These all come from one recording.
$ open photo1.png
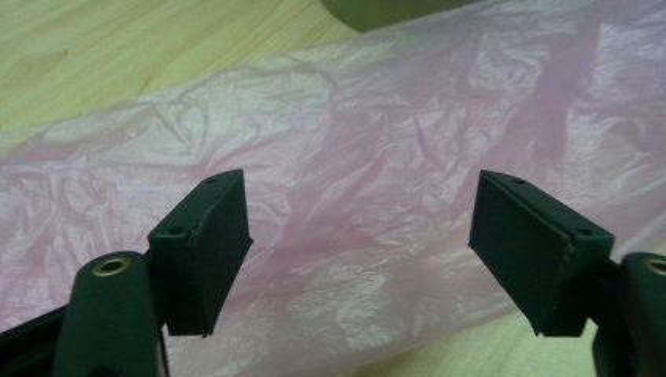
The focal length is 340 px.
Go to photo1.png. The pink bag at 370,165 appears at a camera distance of 0.160 m.
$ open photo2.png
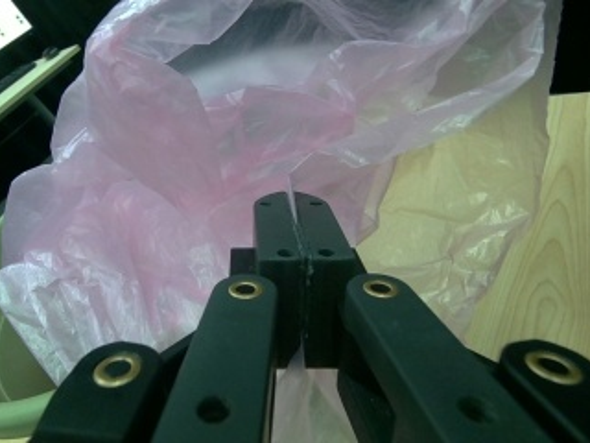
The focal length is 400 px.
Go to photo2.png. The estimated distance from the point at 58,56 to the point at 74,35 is 0.521 m.
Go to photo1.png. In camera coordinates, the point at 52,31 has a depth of 0.224 m.
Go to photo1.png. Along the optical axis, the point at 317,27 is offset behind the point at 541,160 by 0.059 m.
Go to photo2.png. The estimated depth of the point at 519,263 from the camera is 0.312 m.
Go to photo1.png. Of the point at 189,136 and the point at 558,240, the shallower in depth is the point at 558,240.
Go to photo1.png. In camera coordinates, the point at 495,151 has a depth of 0.161 m.
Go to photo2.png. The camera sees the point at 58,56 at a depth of 1.507 m.
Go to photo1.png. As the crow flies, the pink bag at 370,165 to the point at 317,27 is 0.112 m.
